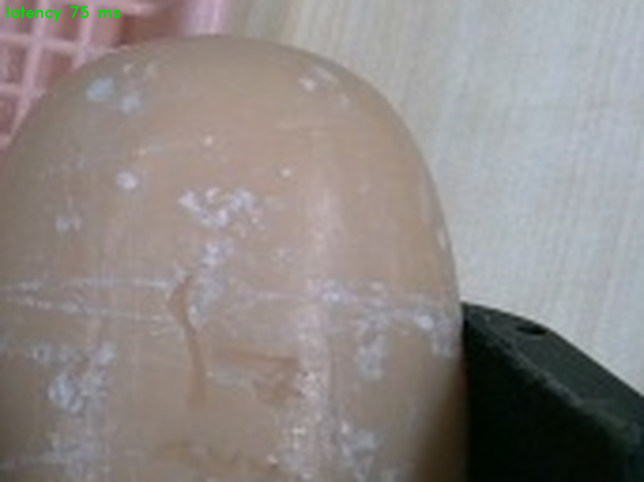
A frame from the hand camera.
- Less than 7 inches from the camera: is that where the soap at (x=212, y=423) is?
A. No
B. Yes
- B.
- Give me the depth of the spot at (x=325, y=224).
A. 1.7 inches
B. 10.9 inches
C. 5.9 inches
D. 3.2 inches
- D.
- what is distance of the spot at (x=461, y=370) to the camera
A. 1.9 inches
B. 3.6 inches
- B.
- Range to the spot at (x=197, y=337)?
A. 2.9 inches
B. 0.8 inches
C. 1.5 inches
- A.
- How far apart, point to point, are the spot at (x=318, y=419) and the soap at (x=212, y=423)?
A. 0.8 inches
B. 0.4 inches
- B.
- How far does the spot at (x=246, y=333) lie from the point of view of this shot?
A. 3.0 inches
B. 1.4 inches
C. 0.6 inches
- A.
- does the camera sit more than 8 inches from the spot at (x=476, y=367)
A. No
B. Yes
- A.
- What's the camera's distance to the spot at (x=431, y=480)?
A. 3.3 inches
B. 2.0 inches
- A.
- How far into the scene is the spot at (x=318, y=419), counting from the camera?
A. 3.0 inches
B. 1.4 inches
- A.
